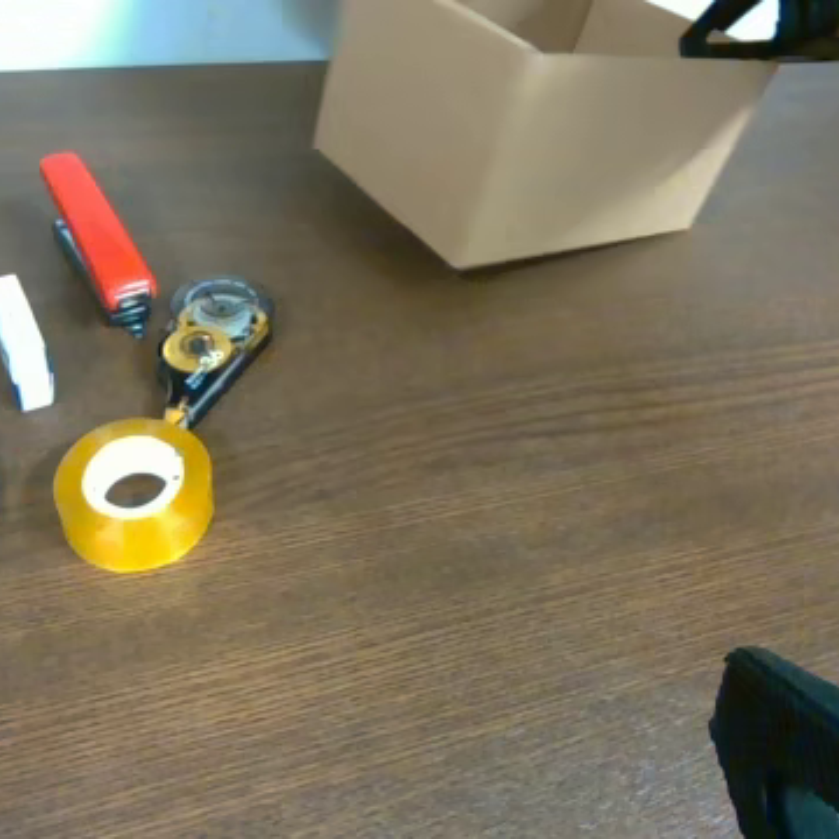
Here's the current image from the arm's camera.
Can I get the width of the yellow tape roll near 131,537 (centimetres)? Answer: 5.2 cm
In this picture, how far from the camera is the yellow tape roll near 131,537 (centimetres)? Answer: 25.0 cm
